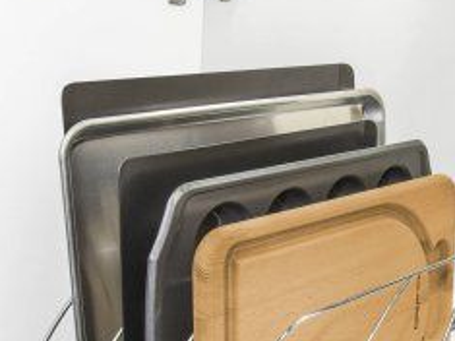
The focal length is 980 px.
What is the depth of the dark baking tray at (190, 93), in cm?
75.8
